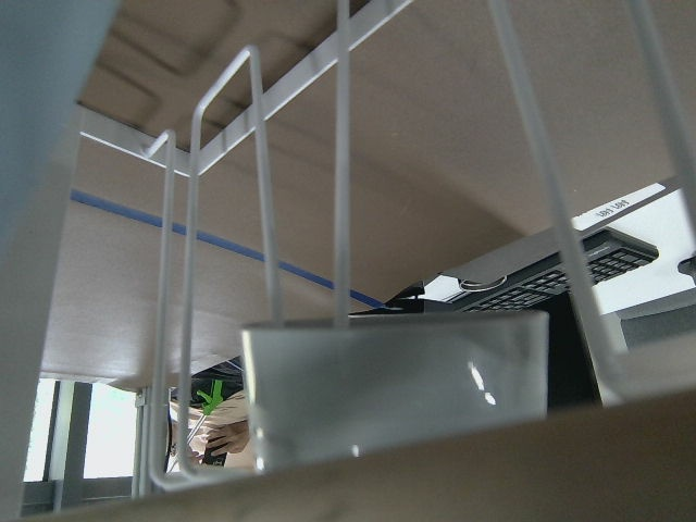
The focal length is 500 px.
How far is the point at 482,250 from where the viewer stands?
399mm

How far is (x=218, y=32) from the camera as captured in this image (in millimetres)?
193

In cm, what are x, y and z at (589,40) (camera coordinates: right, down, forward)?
(10.5, -9.5, 21.8)

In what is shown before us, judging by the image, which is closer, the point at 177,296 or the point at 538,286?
the point at 177,296

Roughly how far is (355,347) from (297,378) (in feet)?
0.045

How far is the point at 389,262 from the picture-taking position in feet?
1.312

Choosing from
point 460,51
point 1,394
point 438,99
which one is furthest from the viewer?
point 438,99

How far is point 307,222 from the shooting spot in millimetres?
332

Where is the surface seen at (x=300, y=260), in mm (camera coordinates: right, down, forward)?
(-37, 1, 380)

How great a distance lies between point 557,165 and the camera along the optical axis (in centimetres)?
29.3

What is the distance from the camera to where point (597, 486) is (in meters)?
0.052

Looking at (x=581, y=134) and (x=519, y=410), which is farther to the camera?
(x=581, y=134)

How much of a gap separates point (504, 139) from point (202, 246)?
0.206 metres

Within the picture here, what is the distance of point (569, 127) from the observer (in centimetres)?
27.2

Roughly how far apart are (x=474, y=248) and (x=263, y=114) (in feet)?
0.747

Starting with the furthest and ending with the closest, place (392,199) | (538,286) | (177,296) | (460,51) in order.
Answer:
(538,286) > (177,296) > (392,199) > (460,51)

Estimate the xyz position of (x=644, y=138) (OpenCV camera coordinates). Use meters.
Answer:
(0.170, -0.069, 0.289)

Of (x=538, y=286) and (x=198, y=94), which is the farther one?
(x=538, y=286)

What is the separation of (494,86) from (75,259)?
0.288m

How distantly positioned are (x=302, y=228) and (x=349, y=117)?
4.32 inches

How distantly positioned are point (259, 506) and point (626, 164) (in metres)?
0.321

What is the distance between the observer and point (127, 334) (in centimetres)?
48.9

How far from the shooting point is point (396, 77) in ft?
0.739
